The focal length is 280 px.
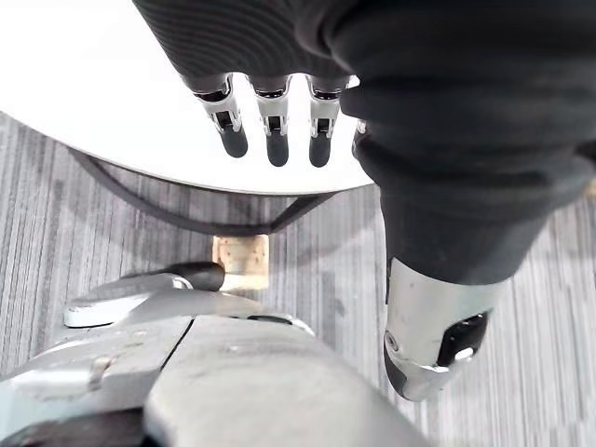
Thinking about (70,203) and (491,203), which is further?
(70,203)

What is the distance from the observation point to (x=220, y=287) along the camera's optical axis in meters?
0.580

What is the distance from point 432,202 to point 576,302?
1079 millimetres

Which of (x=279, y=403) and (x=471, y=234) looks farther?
(x=279, y=403)

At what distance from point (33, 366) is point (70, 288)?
44.4 cm

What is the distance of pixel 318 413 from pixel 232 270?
1.548ft

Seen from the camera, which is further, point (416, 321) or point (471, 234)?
point (416, 321)

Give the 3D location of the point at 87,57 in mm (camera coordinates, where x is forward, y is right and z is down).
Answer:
(221, -172, -138)

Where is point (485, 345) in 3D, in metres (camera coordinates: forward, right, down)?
(0.720, 0.459, 0.291)

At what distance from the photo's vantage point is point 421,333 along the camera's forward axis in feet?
0.304

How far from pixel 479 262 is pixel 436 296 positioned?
1.6cm

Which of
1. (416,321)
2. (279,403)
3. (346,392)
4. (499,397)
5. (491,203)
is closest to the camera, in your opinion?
(491,203)

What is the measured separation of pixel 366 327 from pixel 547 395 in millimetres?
553

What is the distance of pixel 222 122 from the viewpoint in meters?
0.146

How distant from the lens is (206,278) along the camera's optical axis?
1.858 feet

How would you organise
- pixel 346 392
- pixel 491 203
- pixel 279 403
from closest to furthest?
pixel 491 203 < pixel 279 403 < pixel 346 392

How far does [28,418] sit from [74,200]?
0.533m

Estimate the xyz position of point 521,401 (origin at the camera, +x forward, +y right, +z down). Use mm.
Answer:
(717, 551, 435)

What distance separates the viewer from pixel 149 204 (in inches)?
23.19

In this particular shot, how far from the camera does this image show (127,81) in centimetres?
22.9

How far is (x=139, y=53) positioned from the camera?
9.27 inches

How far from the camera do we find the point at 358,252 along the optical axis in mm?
667

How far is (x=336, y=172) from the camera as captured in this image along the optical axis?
10.57 inches
